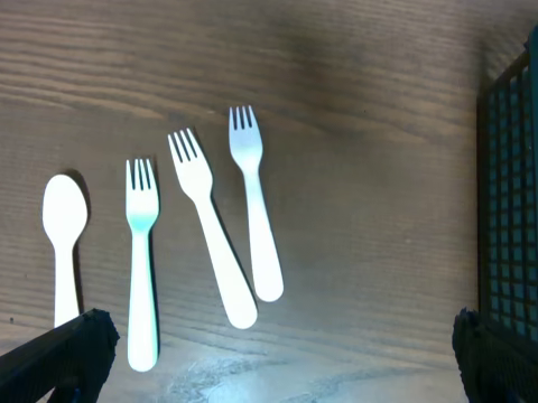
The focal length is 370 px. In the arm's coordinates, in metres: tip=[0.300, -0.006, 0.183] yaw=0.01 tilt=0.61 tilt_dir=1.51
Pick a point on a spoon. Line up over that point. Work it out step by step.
Spoon: pixel (66, 242)
Spot straight below the gripper: (268, 282)
Gap right in the image ≈ -0.157 m
Gap up in the image ≈ 0.031 m
Image right, in the arm's axes = (cos(yaw), sin(yaw)) = (cos(0.01), sin(0.01)) = (1.000, 0.010)
Image up, in the arm's axes = (-sin(yaw), cos(yaw)) = (-0.010, 1.000)
Move = gap right · image right + gap up · image up = -0.157 · (1.000, 0.010) + 0.031 · (-0.010, 1.000) = (-0.157, 0.029) m
New position = tip + move = (0.300, -0.006) + (-0.157, 0.029) = (0.143, 0.023) m
Distance to move = √((-0.157)² + 0.029²) = 0.160 m
Lined up before the move (within 0.02 m)? 0.160 ≥ 0.02, so no
